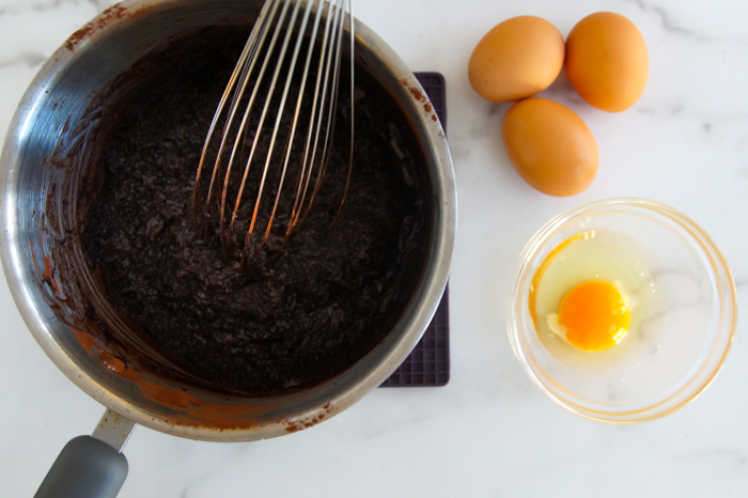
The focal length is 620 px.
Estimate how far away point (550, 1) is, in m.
0.353
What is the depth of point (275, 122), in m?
0.319
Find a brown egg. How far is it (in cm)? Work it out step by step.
Pixel: (607, 61)
Edge pixels: (595, 13), (620, 110)
Apparent size = sqrt((620 - 595)^2 + (110 - 13)^2) = 100 px
Actual size: about 5.2 cm
Depth = focal length * actual size / apparent size = 620 * 5.2 / 100 = 32.2 cm
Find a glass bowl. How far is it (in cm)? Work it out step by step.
Pixel: (655, 328)
Edge pixels: (565, 407), (698, 226)
Apparent size = sqrt((698 - 565)^2 + (407 - 226)^2) = 225 px
Actual size: about 12.9 cm
Depth = focal length * actual size / apparent size = 620 * 12.9 / 225 = 35.5 cm
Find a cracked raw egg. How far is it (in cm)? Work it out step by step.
Pixel: (589, 291)
Edge pixels: (547, 338), (626, 247)
Apparent size = sqrt((626 - 547)^2 + (338 - 247)^2) = 121 px
Actual size: about 6.9 cm
Depth = focal length * actual size / apparent size = 620 * 6.9 / 121 = 35.4 cm
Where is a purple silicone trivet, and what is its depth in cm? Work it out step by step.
Pixel: (437, 331)
Edge pixels: (426, 385), (437, 73)
Apparent size = sqrt((437 - 426)^2 + (385 - 73)^2) = 312 px
Actual size: about 17.2 cm
Depth = focal length * actual size / apparent size = 620 * 17.2 / 312 = 34.2 cm
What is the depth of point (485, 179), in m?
0.352
